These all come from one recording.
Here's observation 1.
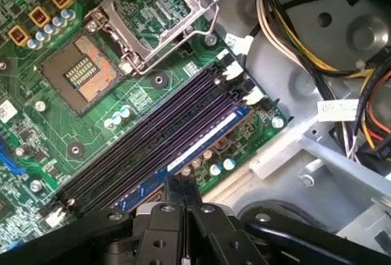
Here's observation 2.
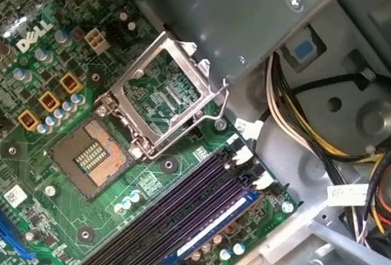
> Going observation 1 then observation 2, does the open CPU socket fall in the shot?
yes
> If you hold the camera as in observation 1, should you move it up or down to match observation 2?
up
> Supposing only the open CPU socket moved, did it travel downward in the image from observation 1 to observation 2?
yes
